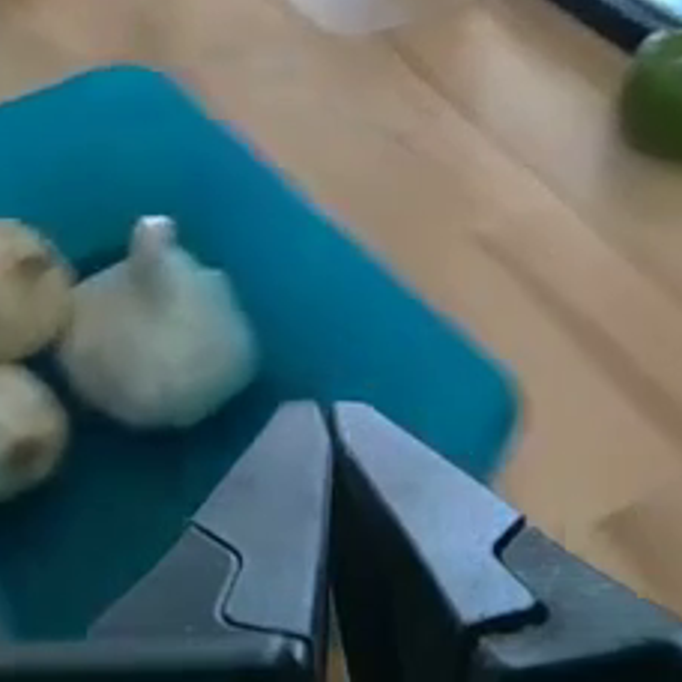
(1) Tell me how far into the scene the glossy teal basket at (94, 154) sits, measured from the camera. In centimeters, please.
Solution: 32.9
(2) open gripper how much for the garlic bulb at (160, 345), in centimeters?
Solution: 5.3
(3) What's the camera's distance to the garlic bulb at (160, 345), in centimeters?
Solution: 27.0
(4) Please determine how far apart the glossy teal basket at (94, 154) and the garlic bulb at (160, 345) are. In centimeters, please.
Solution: 8.9
